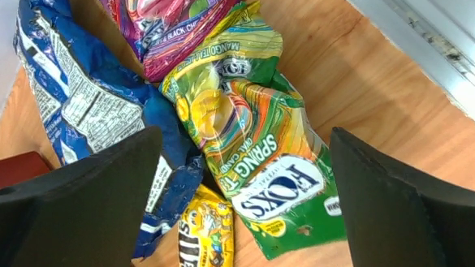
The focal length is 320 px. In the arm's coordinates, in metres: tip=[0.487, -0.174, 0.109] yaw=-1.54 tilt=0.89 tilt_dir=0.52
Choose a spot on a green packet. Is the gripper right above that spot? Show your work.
Green packet: pixel (242, 113)
Where the gripper would land: (280, 120)
Error right in the image ≈ -0.028 m
Error up in the image ≈ 0.002 m
Image right, in the arm's axes = (cos(yaw), sin(yaw)) = (cos(-1.54), sin(-1.54)) = (0.031, -1.000)
Image up, in the arm's axes = (-sin(yaw), cos(yaw)) = (1.000, 0.031)
Move = error right × image right + error up × image up = -0.028 × (0.031, -1.000) + 0.002 × (1.000, 0.031) = (0.001, 0.028) m
Goal = tip + move = (0.487, -0.174) + (0.001, 0.028) = (0.488, -0.146) m
Distance to move = √(0.001² + 0.028²) = 0.028 m
Lined up (within 0.02 m)? 0.028 ≥ 0.02, so no
